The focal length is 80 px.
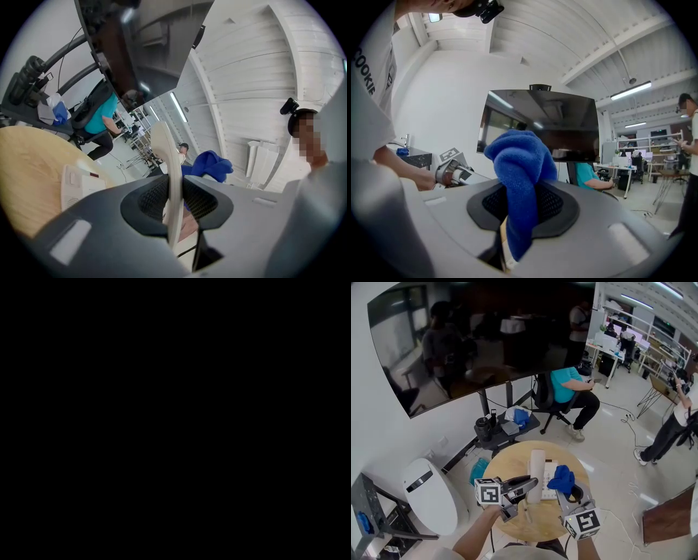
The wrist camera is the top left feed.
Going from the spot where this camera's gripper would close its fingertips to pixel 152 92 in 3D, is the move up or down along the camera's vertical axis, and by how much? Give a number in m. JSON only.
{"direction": "up", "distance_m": 0.523}

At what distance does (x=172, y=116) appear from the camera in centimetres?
438.6

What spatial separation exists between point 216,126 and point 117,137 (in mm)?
3196

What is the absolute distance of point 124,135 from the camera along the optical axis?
3817 millimetres

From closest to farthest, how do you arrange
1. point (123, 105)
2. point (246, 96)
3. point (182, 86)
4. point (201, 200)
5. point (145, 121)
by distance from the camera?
point (201, 200) < point (123, 105) < point (246, 96) < point (182, 86) < point (145, 121)

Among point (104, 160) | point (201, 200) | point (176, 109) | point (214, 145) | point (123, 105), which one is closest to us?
point (201, 200)

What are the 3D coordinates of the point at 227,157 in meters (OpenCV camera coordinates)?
(2.081, 0.858, 2.822)

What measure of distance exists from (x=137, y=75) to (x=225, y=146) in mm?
3058

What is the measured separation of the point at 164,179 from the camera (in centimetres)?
9.3

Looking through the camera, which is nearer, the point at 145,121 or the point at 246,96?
the point at 246,96

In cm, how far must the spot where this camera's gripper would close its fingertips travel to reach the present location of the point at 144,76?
73.4

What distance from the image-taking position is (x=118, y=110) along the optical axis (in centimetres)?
217.7

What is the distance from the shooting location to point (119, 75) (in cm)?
39.5

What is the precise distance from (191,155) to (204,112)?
319.4cm

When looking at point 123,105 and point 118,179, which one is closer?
point 123,105

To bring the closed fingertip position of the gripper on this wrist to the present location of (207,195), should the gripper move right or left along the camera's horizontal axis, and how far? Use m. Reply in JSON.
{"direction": "right", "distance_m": 0.022}

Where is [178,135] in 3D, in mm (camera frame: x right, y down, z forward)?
(196, -26, 4912)

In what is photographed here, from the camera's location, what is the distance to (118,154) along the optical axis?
2.551 m

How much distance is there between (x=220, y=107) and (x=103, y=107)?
240.9 cm

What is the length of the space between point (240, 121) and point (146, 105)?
454.4cm

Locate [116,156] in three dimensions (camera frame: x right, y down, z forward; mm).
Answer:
(-1962, 697, 2356)

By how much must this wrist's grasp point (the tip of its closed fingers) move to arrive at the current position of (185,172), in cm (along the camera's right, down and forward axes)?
(1.6, 2.7, 6.0)

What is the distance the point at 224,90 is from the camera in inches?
63.40

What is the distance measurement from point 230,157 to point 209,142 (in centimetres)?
104.6

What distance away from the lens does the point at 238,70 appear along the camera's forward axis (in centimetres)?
109.4

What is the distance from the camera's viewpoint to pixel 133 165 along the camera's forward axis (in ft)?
9.718

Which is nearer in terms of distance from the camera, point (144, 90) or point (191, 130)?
point (144, 90)
